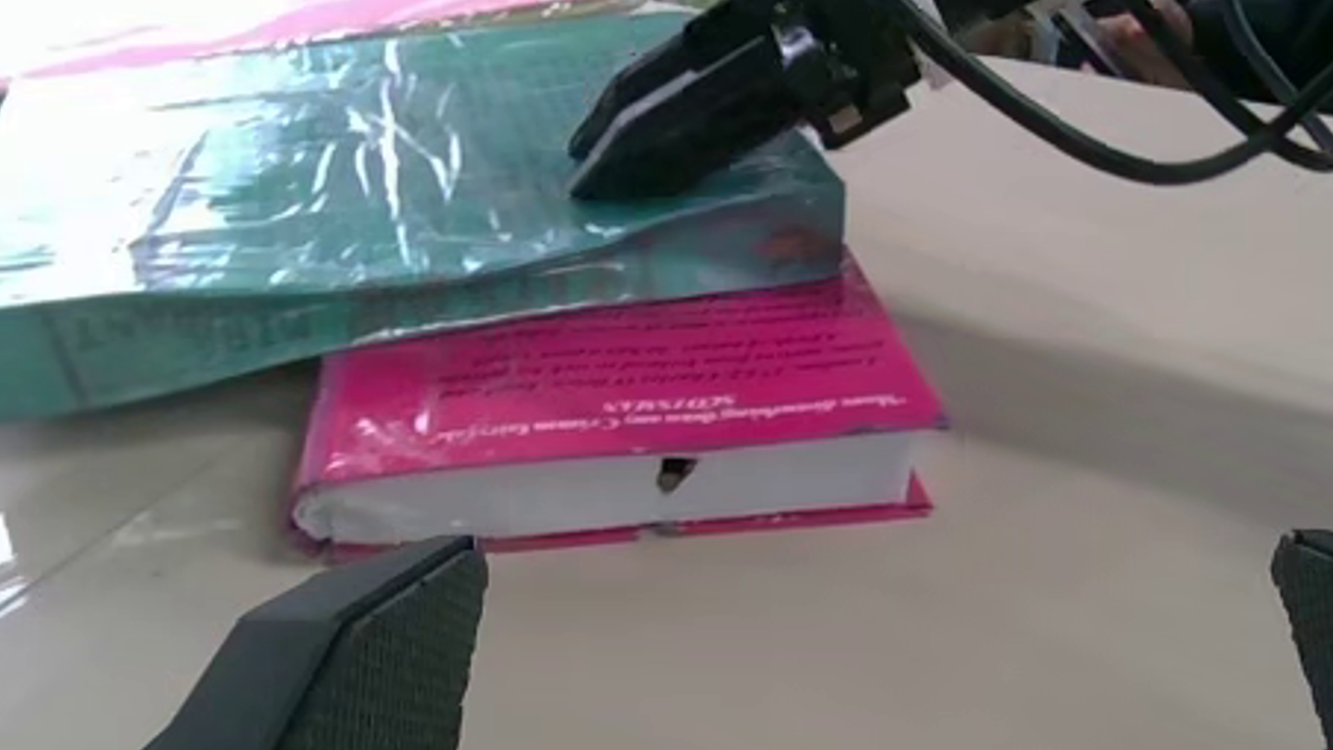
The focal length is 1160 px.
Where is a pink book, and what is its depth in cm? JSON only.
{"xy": [772, 407], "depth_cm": 29.4}
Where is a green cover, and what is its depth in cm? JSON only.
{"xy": [178, 227], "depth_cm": 30.5}
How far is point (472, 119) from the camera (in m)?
0.36
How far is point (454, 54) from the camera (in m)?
0.41
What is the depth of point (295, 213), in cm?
31.3
